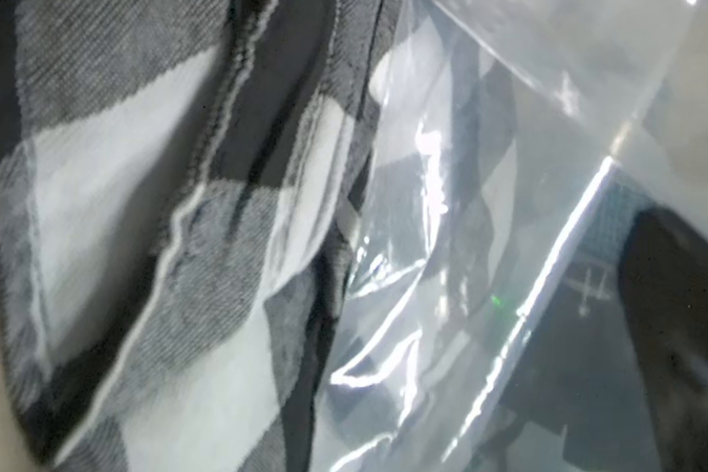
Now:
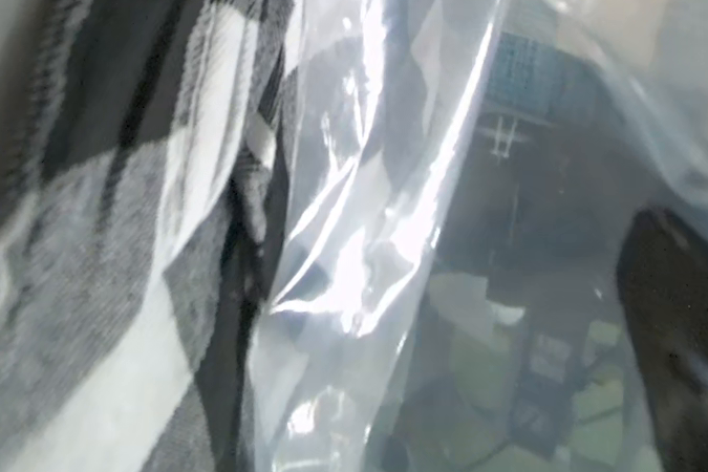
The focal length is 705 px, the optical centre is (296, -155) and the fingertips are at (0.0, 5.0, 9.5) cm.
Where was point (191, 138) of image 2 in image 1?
[296, 197]
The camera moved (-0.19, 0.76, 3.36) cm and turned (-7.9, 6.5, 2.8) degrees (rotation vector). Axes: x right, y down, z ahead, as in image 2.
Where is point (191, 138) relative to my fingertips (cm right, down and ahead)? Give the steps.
In image 1: (296, 197)
Lens distortion: small, but non-square pixels can throw off triangulation
Estimated depth ≈ 9.4 cm
Right of the camera ≈ -1.4 cm
Down from the camera ≈ 3.7 cm
From the fingertips = (right, down, depth) − fingertips = (-1.4, 3.7, 9.4) − (0.0, 5.0, 9.5) = (-1.4, -1.3, -0.1) cm
Is that point where the fingertips would close? maybe
